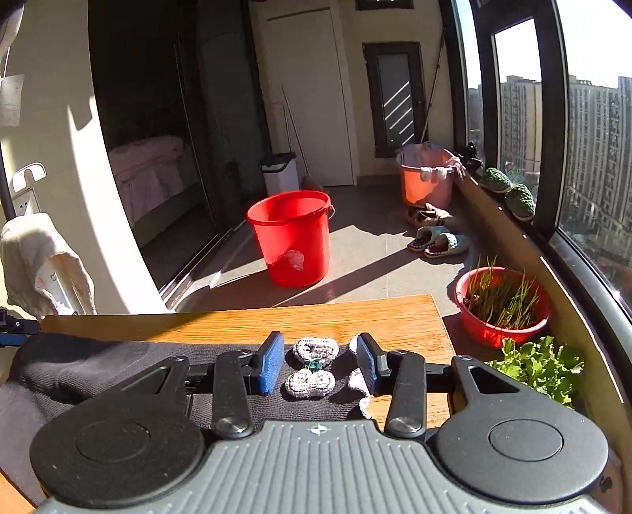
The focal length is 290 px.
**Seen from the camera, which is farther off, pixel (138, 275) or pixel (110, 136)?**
pixel (110, 136)

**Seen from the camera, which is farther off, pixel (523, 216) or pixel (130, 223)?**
pixel (130, 223)

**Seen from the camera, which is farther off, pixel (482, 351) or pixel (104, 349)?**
pixel (482, 351)

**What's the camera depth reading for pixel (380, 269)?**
about 128.2cm

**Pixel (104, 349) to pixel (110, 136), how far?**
about 158.2cm

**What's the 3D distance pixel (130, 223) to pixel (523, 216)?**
about 208.6cm

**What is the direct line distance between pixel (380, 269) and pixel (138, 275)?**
about 98.3cm

